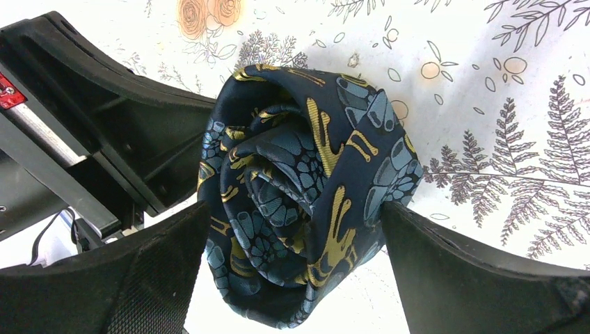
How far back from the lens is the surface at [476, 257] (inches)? Roughly 3.1 inches from the viewpoint.
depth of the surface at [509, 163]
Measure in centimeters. Approximately 13.4 centimeters.
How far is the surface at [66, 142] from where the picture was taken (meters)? 0.120 meters from the camera.
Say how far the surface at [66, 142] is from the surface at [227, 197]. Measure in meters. It comes to 0.072 meters.
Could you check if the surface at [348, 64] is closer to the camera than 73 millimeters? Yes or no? no
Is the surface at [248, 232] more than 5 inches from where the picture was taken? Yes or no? yes
